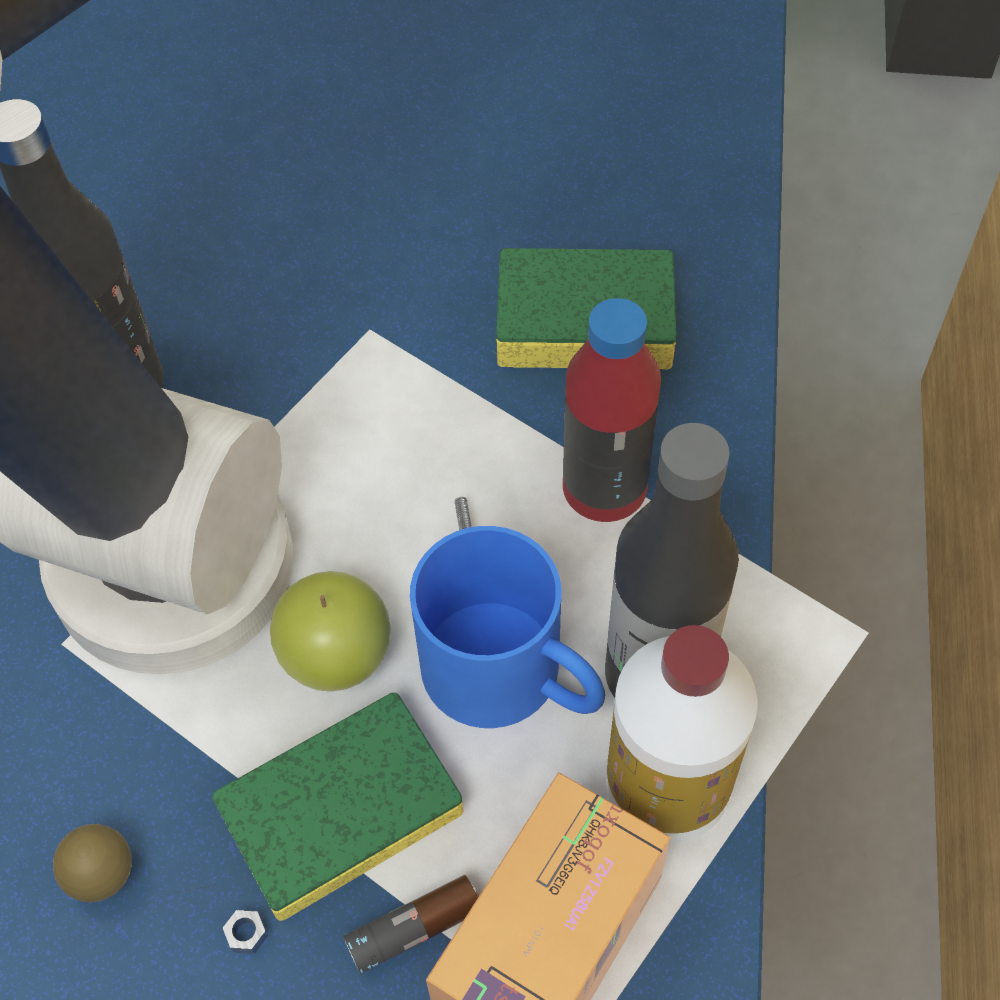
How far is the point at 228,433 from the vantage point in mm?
783

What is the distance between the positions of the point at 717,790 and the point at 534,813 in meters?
0.093

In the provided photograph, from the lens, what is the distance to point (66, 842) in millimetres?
782

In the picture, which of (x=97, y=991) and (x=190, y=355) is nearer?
(x=97, y=991)

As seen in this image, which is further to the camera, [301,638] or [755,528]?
[755,528]

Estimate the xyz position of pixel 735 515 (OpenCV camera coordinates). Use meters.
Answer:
(0.142, 0.009, 0.917)

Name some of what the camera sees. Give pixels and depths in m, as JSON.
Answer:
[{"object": "sponge", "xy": [338, 805], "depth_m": 0.801}, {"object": "bottle", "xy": [674, 550], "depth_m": 0.708}]

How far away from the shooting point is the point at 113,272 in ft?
2.838

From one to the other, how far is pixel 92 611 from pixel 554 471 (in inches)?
11.28

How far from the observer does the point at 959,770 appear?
5.181 ft

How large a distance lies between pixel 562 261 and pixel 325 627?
0.306m

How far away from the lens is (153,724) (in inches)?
33.60

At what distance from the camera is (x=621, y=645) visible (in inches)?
31.34

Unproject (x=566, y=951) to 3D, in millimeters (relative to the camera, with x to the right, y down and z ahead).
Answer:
(31, 212, 712)

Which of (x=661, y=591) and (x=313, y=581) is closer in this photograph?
(x=661, y=591)

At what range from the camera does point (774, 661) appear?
866 mm

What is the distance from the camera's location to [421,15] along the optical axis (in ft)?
3.760

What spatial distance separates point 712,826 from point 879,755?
95.1cm
